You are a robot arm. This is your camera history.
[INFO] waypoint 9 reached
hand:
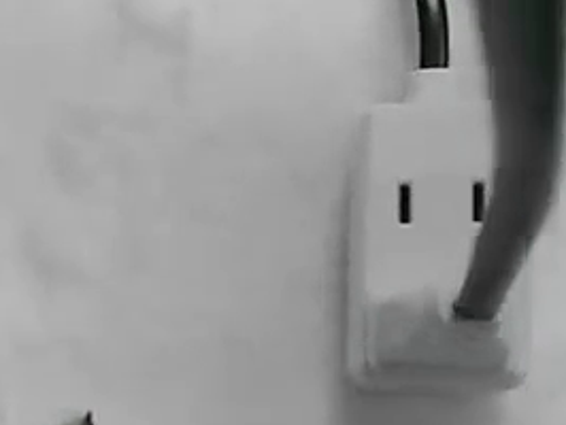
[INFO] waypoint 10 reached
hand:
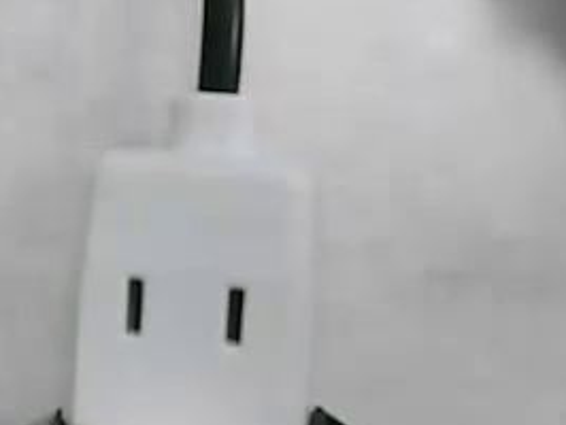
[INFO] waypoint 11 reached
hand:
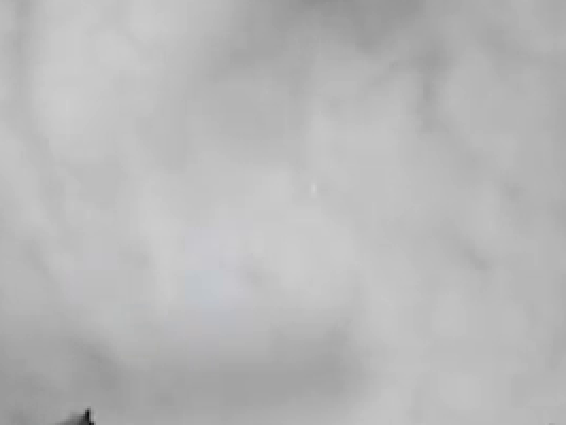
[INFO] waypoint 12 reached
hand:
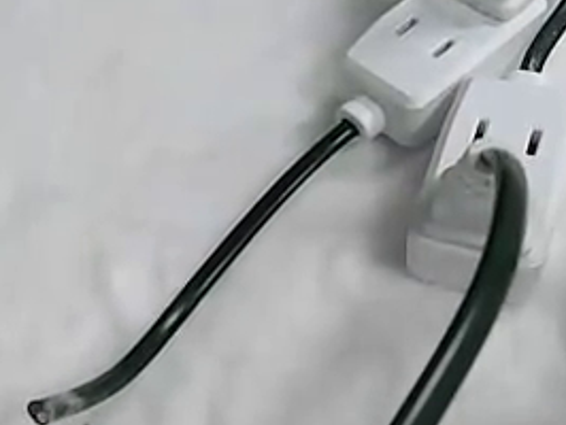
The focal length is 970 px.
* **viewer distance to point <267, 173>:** 0.232 meters
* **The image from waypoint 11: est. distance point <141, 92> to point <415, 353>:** 0.054 meters
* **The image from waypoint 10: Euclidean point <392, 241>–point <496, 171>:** 0.016 meters
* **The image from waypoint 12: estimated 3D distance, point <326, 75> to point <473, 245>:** 0.066 meters
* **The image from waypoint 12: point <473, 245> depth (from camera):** 0.204 meters
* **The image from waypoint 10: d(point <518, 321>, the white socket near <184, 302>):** 0.047 meters
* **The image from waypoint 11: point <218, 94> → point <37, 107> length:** 0.025 meters
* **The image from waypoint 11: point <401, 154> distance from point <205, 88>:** 0.029 meters
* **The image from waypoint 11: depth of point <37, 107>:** 0.134 meters
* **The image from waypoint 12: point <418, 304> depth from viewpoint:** 0.213 meters
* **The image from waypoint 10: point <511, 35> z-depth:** 0.134 meters
